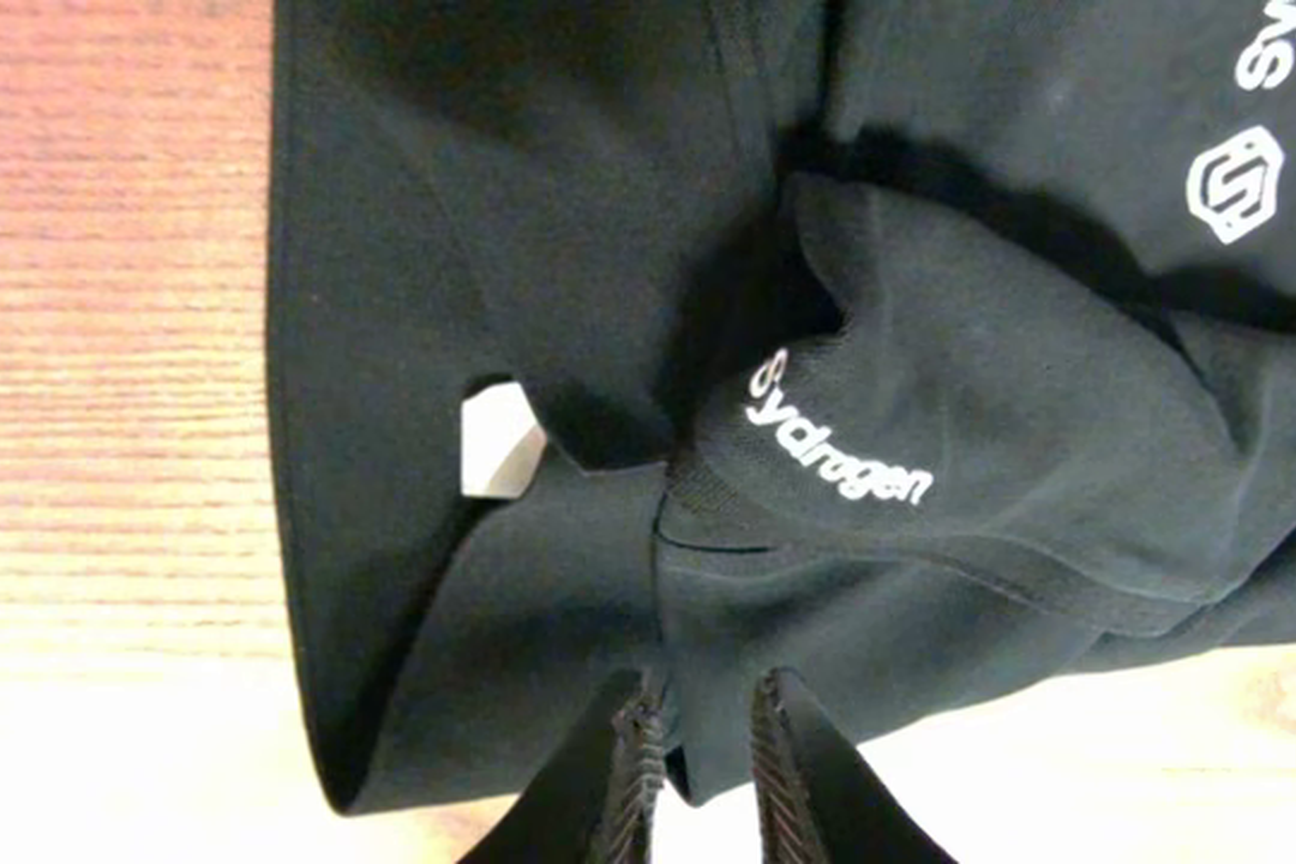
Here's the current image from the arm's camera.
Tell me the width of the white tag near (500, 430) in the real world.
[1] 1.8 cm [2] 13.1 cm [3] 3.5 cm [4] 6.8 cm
[1]
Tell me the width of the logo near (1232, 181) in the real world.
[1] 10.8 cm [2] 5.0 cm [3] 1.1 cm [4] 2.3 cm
[4]
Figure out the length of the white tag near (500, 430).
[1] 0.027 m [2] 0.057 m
[1]
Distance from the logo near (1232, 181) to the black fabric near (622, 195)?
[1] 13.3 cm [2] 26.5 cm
[1]
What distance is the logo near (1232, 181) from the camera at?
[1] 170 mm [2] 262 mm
[1]
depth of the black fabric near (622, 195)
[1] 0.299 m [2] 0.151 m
[2]
